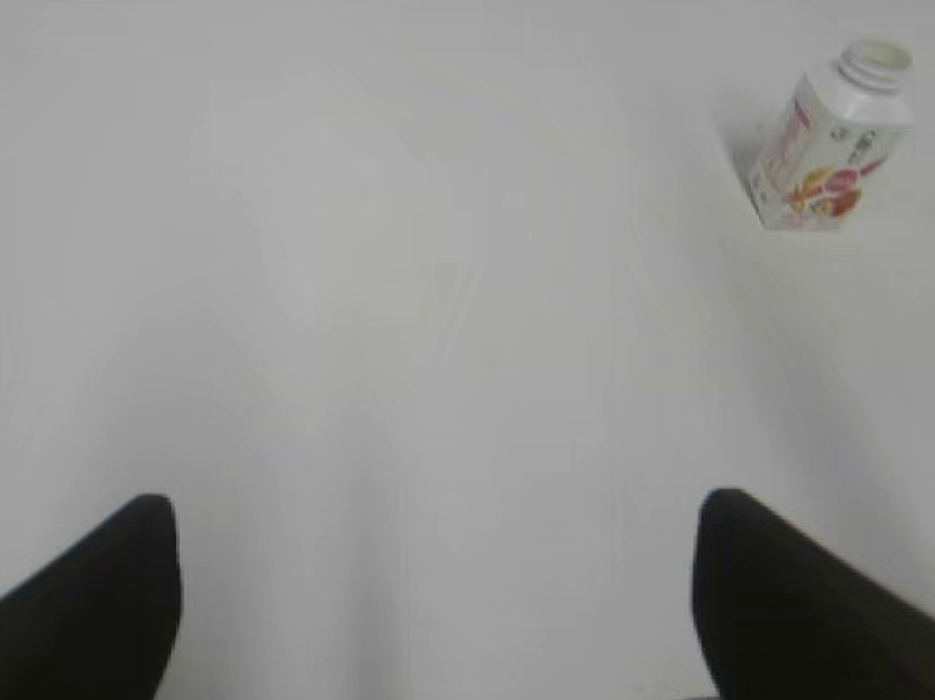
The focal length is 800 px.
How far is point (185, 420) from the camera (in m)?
0.359
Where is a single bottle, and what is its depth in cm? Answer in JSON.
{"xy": [829, 160], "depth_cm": 40.9}
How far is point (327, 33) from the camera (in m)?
0.548
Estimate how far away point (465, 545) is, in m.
0.330
